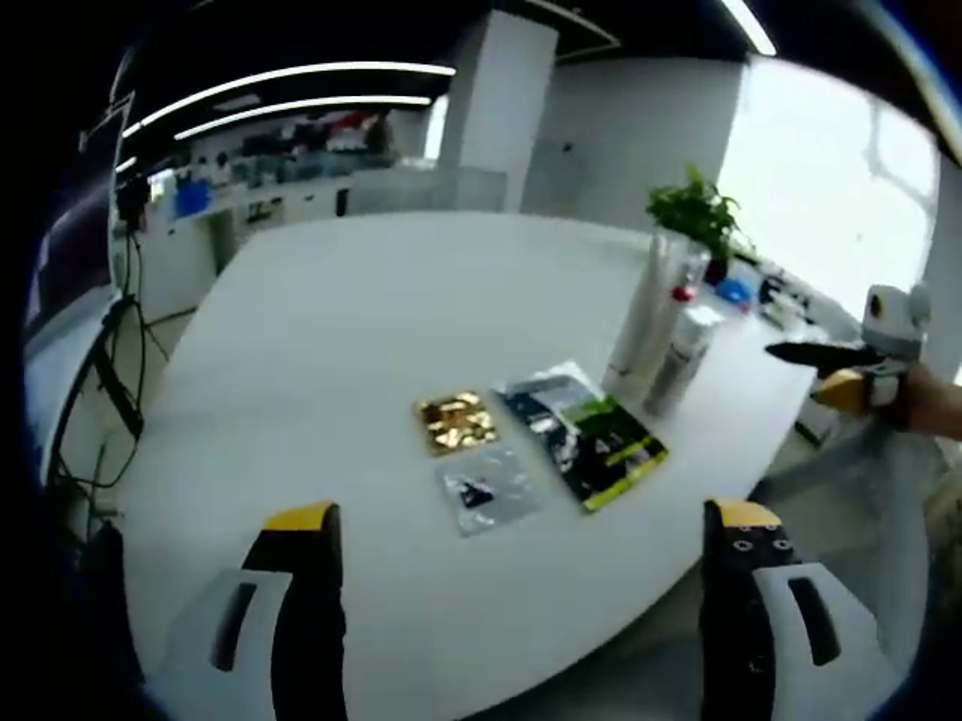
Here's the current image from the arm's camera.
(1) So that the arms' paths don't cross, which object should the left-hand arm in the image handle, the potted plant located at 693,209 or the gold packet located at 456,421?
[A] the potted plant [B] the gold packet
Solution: B
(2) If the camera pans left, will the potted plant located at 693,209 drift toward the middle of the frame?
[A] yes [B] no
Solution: B
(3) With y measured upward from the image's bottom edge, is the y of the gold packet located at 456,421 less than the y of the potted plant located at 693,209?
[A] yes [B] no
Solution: A
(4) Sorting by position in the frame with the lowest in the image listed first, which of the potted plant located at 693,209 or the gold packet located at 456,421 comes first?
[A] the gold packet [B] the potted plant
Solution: A
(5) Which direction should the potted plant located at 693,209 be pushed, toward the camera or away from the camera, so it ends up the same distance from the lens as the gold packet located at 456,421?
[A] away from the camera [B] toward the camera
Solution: B
